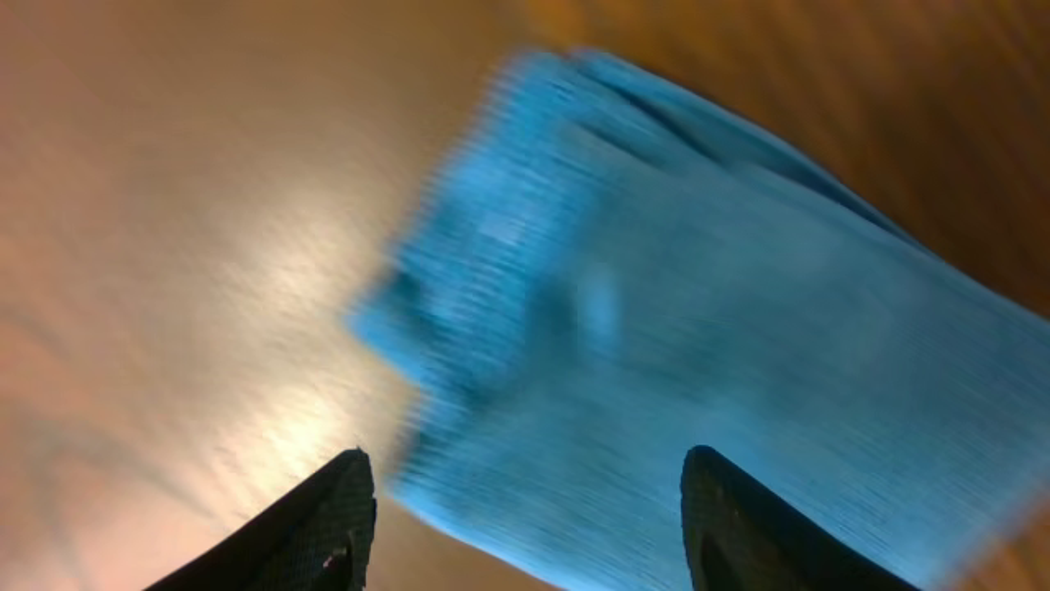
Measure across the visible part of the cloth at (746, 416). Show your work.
Real size ≈ 19.4 cm
Edge pixels: (417, 219), (971, 551)
Size in the image = √((971 − 417)² + (551 − 219)²) = 646 px
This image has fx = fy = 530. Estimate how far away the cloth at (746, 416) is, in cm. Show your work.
Depth = focal length × real size ÷ size in the image = 530 × 19.4 ÷ 646 = 15.9 cm
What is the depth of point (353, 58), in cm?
15.5
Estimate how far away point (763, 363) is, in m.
0.156
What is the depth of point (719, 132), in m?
0.146
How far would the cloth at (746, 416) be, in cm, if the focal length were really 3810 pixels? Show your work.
Depth = focal length × real size ÷ size in the image = 3810 × 19.4 ÷ 646 = 114.4 cm
